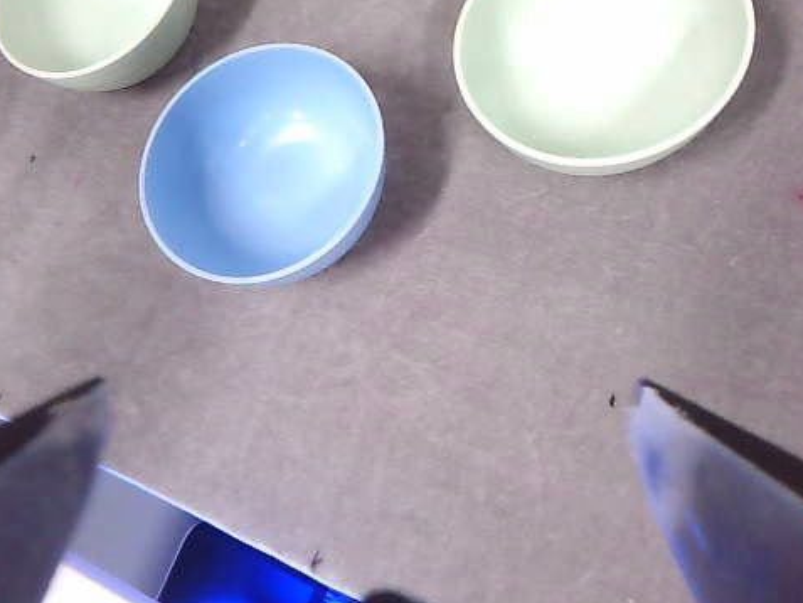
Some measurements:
Does the TCP fall short of the blue bowl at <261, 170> after 13 cm along its heading? Write 1 for yes and 0 for no.

1

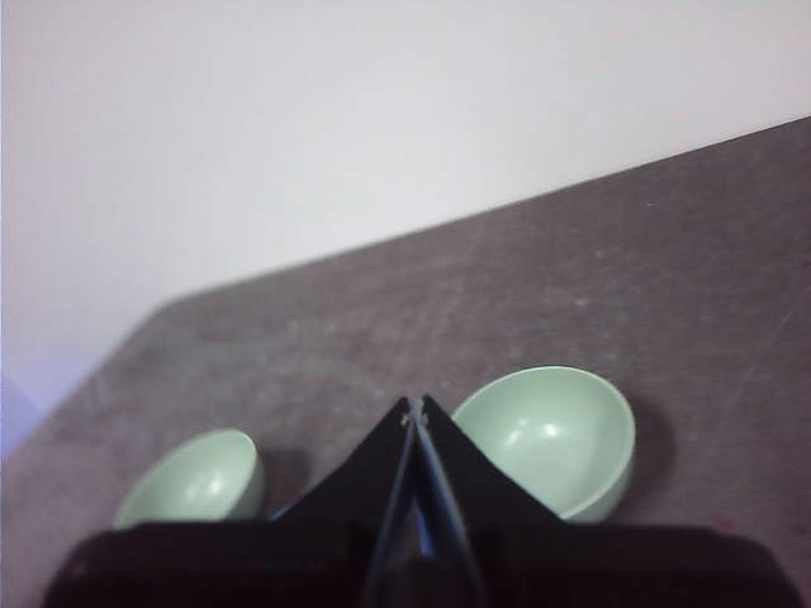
Does the TCP fall short of the bowl at <553, 424> after 20 cm along its heading? Write 1 for yes and 0 for no.

1

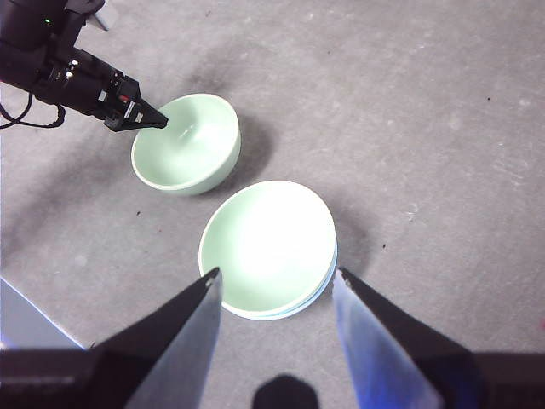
Does the TCP fall short of the bowl at <184, 158> after 25 cm along its heading? Write 1 for yes and 0 for no.

1

